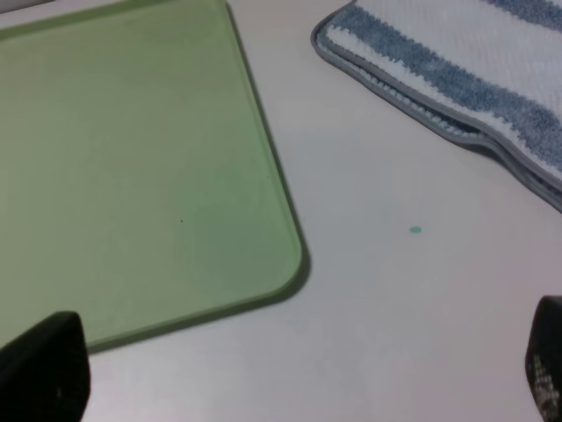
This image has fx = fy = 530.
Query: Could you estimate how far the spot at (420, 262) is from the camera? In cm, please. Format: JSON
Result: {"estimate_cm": 37.5}
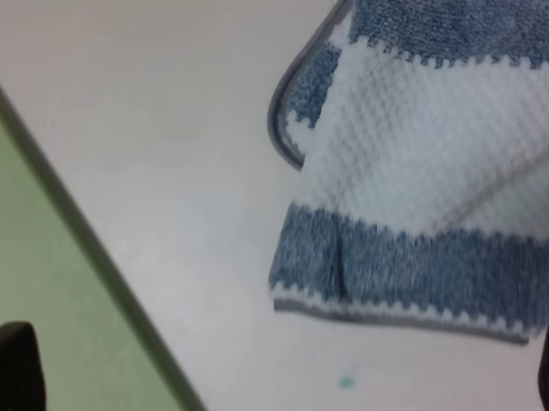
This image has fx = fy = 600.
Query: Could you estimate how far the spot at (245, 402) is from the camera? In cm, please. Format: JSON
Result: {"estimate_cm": 36.6}
